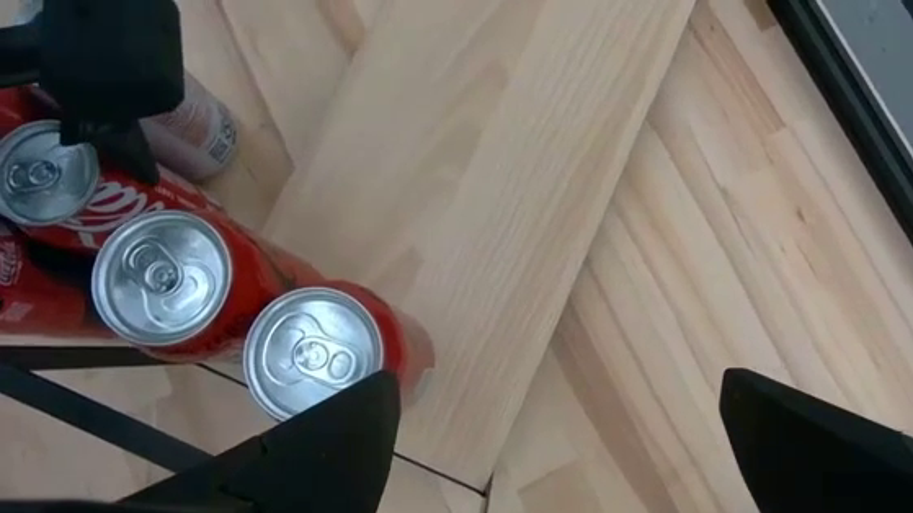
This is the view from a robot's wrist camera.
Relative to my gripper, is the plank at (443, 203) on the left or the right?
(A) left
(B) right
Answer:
A
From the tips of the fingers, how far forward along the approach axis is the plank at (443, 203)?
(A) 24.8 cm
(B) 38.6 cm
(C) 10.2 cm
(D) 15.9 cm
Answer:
A
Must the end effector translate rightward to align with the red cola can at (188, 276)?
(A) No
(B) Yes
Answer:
A
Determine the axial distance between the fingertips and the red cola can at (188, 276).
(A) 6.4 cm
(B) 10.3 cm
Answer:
B
